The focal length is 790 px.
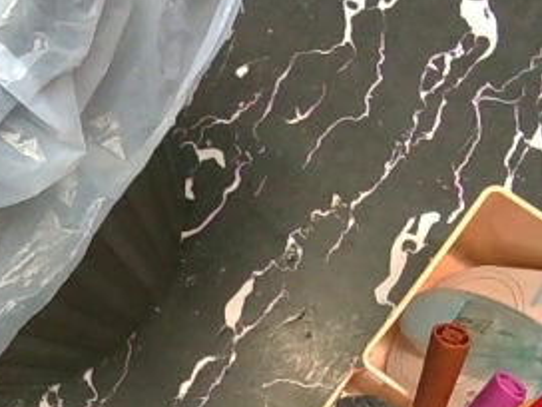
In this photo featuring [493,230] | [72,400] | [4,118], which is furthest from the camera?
[72,400]

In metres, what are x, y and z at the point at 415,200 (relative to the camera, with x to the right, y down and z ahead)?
(0.070, 0.000, 0.395)

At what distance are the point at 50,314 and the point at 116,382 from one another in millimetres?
152

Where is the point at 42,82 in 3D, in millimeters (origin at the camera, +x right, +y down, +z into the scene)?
(-36, -19, 123)

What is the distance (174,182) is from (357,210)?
0.094 m

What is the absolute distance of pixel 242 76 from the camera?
0.418 meters

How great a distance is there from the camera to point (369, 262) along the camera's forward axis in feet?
1.269

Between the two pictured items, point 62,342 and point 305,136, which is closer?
point 62,342

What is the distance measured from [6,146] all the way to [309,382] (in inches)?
10.76

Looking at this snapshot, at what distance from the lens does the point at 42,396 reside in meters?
0.374

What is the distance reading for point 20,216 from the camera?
0.129 m

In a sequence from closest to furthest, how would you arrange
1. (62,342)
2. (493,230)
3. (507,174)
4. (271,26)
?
(62,342)
(493,230)
(507,174)
(271,26)

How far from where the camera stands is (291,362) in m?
0.374

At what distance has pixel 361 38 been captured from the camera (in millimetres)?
421

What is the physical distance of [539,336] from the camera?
28.2 cm

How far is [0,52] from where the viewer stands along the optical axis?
11.9cm

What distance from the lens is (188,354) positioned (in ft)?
1.238

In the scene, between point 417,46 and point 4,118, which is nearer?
point 4,118

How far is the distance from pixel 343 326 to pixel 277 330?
0.032 meters

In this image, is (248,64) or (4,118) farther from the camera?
(248,64)

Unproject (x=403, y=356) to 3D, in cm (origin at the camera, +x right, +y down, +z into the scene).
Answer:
(5.6, 6.5, 33.6)

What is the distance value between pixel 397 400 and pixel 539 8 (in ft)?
0.747
